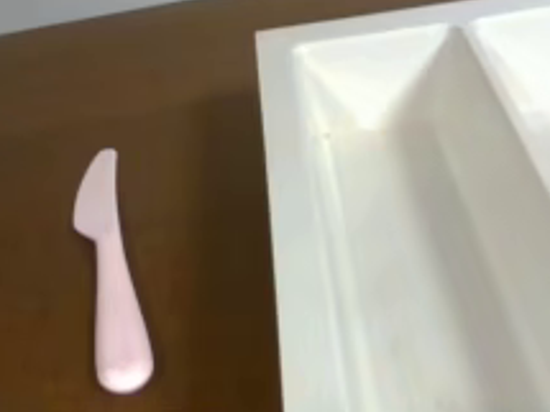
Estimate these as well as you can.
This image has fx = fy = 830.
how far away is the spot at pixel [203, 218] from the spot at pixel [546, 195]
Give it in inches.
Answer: 6.0 inches
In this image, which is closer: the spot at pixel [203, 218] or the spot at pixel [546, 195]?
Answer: the spot at pixel [546, 195]
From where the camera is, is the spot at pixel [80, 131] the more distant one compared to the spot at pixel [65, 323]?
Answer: yes
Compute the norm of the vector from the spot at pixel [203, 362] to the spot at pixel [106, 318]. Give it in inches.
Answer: 1.8 inches
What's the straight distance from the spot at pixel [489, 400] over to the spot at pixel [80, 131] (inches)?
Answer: 10.3 inches
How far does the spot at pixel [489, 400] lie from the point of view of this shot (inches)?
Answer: 11.6 inches
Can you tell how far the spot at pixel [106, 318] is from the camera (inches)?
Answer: 13.1 inches
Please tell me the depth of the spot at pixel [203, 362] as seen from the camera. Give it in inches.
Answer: 12.4 inches
